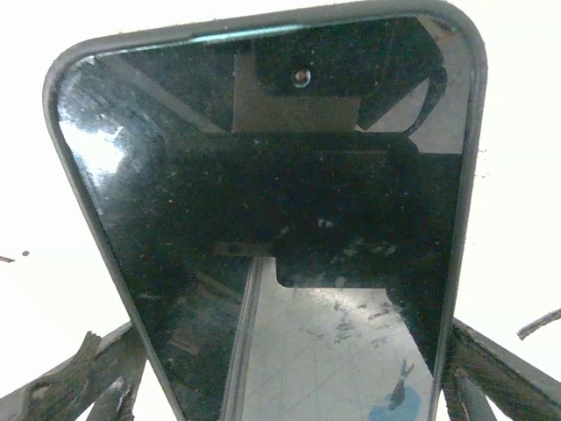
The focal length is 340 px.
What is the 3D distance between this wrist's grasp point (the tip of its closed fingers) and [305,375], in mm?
14

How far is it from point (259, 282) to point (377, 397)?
0.054 m

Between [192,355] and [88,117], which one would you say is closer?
[88,117]

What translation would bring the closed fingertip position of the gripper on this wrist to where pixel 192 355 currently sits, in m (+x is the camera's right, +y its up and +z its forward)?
(-0.028, -0.006, 0.001)

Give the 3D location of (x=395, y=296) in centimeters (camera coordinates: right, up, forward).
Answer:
(2.7, -2.1, 8.3)

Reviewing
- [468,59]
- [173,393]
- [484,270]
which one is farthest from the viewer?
[173,393]

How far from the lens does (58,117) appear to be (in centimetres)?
6.7

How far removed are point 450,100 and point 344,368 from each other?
75 millimetres

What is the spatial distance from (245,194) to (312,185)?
0.014 m

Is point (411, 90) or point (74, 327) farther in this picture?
point (74, 327)

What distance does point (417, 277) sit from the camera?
7.9cm

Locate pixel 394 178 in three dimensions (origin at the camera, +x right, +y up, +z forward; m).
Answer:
(0.023, 0.007, 0.071)

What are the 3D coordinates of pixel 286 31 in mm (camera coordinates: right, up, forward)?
(0, 32, 61)

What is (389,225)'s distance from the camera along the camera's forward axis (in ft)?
0.247

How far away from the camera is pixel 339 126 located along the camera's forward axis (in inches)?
2.70

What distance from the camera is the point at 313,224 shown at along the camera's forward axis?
76 mm

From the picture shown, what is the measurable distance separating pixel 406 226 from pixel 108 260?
69 mm

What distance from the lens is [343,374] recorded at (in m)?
0.098

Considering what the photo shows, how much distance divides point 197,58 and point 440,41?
0.147 ft

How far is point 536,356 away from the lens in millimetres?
97

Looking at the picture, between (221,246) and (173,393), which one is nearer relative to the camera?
(221,246)

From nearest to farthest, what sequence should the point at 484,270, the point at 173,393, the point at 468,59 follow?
the point at 468,59 < the point at 484,270 < the point at 173,393

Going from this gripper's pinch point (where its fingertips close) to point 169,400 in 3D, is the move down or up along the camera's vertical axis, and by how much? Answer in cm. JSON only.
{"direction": "down", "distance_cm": 2.3}

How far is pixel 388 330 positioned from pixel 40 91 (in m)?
0.095

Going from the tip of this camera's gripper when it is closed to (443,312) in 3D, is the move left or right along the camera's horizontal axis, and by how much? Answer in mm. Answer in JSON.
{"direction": "right", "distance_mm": 37}

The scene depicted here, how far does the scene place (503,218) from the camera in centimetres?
7.6

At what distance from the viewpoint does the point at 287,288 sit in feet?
0.279
